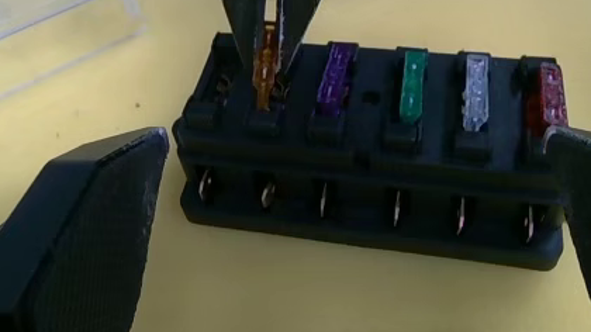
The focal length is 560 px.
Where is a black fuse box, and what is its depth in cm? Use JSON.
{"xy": [362, 176], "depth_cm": 13.4}
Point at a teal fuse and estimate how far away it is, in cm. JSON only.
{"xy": [414, 59], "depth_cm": 14.1}
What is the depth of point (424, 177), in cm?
13.2
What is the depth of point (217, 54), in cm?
15.3
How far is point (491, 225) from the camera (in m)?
0.139
